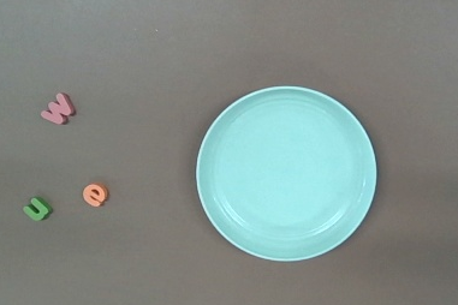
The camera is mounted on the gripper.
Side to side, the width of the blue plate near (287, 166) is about 0.198 m.
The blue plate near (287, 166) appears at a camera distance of 0.530 m.
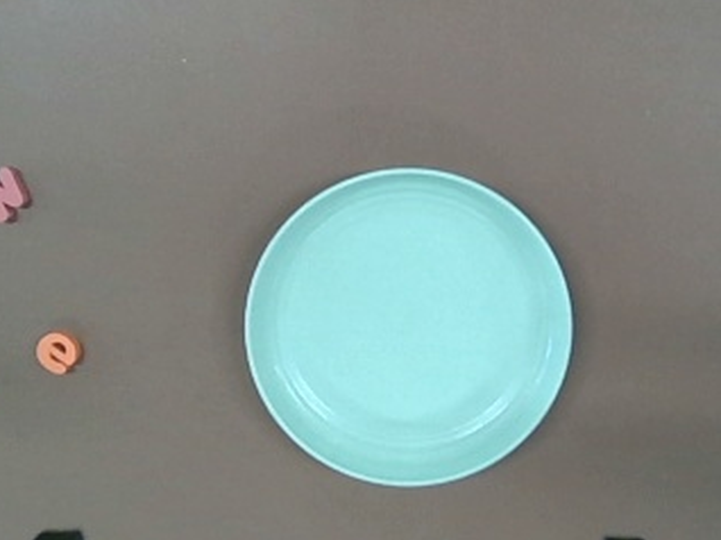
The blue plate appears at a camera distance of 0.552 m.
